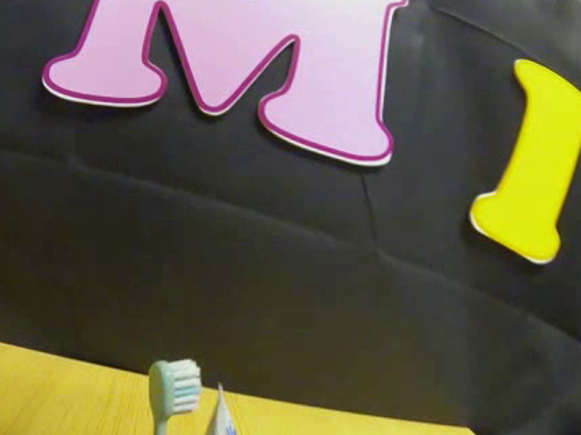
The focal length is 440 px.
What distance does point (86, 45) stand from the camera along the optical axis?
1.228 feet

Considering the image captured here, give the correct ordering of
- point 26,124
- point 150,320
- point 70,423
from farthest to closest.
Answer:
point 150,320 > point 26,124 > point 70,423

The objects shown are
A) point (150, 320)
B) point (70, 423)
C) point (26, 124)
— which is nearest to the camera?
point (70, 423)

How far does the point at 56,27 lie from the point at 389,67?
13.30 inches

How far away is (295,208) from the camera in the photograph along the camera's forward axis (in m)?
0.452

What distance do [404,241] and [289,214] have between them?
0.437ft

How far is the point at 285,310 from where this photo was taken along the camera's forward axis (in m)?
0.474

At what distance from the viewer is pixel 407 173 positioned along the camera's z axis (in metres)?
0.458

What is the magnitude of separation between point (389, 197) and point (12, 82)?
402 millimetres

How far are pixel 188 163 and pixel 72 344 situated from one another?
0.271 metres

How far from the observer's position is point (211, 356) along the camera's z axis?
1.555 ft

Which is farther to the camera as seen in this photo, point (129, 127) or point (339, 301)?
point (339, 301)

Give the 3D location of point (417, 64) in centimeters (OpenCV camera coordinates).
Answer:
(15.9, -20.0, 45.9)

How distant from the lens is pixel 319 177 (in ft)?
1.479

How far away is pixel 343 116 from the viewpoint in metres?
0.443

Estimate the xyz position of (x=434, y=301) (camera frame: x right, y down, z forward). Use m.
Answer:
(0.177, 0.097, 0.498)

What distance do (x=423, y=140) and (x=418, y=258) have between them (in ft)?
0.475

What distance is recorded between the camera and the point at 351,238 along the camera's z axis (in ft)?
1.537

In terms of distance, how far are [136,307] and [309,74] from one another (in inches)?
13.34

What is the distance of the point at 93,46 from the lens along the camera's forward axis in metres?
0.376

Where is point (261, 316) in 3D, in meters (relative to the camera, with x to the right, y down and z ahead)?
(-0.030, 0.122, 0.471)

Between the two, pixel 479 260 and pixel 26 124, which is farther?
pixel 479 260

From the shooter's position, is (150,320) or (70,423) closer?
(70,423)
